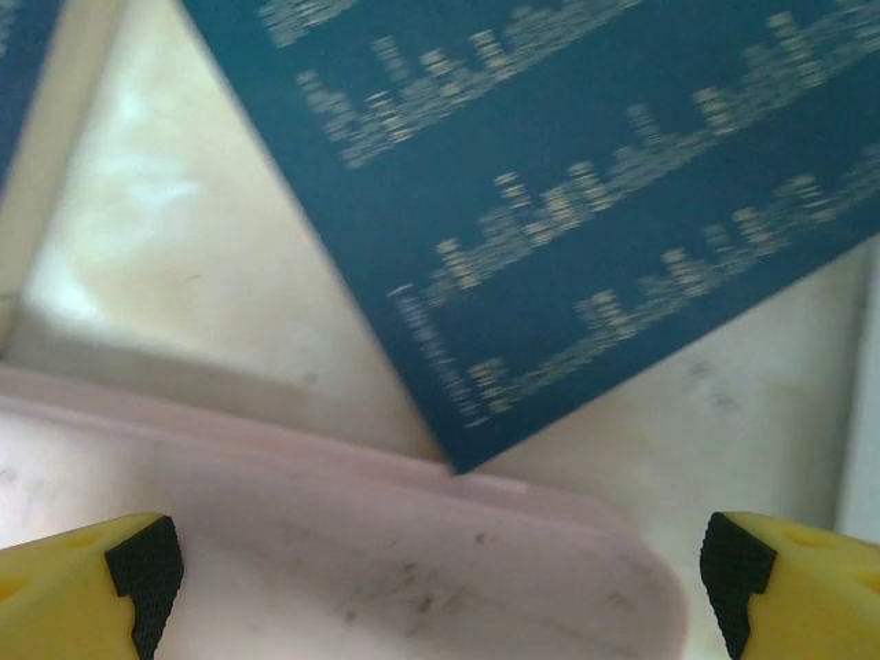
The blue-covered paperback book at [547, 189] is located 7.2 cm from the end effector's fingertips.
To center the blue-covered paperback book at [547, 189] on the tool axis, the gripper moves 2.2 cm right and 5.1 cm up.
